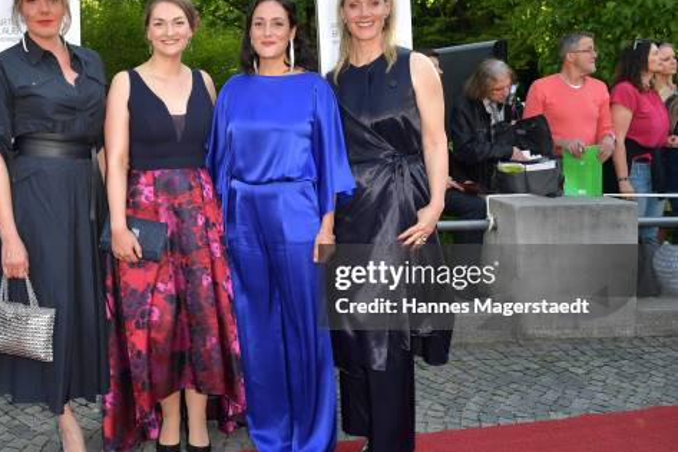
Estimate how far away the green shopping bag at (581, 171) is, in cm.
584.0
